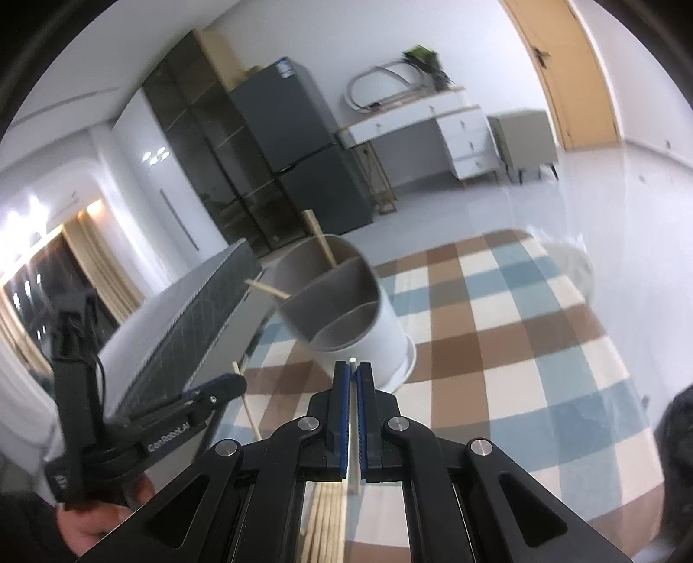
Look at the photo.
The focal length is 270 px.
[request] Estimate depth: the surface at 241,212.
A) 0.5 m
B) 1.0 m
C) 0.2 m
D) 2.0 m
[reply] D
[request] Is the surface at 193,222 in front of the surface at 429,302, as seen from the camera?
A) Yes
B) No
[reply] B
[request] Estimate the distance that separates the surface at 429,302 and the surface at 241,212.
A) 2.1 m
B) 1.3 m
[reply] A
[request] how far away is the surface at 246,315 from the camera in this shot
A) 2.2 m
B) 1.1 m
C) 0.5 m
D) 0.2 m
[reply] B
[request] Give me the direct distance from the surface at 246,315 to the surface at 281,162.
A) 0.7 m
B) 1.2 m
[reply] B
[request] Less than 0.8 m between the lens and the surface at 281,162?
A) Yes
B) No
[reply] B
